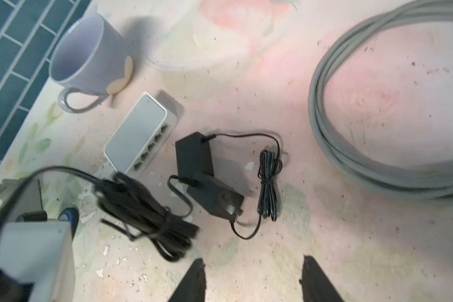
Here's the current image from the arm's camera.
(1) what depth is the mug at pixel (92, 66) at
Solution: The camera is separated from the mug at pixel (92, 66) by 329 mm.
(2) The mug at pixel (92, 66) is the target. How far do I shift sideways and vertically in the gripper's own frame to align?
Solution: The sideways and vertical offset from the gripper's axis to the mug at pixel (92, 66) is 223 mm to the left and 27 mm up.
